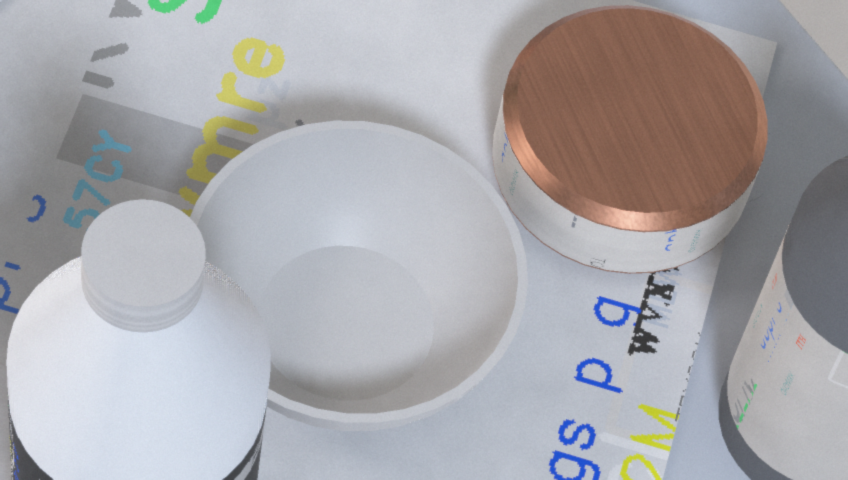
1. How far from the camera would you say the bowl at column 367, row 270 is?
Around 90.0 centimetres.
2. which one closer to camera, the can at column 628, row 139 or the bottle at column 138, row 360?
The bottle.
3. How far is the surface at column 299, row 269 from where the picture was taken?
Around 89.8 centimetres.
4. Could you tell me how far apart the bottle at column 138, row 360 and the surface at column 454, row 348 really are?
Around 19.3 centimetres.
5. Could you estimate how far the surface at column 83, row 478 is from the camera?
Around 72.9 centimetres.
